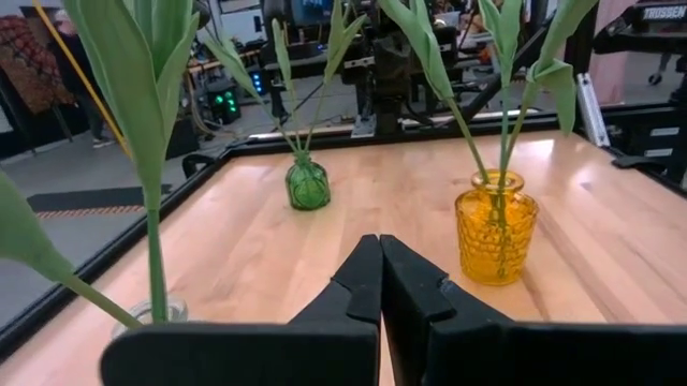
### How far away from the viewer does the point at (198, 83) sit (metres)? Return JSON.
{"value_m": 4.89}

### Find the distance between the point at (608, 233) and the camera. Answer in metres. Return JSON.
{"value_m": 0.38}

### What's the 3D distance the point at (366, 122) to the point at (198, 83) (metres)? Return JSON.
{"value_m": 4.80}

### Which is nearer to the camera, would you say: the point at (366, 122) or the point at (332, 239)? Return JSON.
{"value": "point at (332, 239)"}

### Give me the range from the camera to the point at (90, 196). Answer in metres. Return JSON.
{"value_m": 3.14}

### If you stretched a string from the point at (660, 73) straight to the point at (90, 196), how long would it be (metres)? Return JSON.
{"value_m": 6.51}

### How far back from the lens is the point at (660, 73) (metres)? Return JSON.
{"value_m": 4.27}

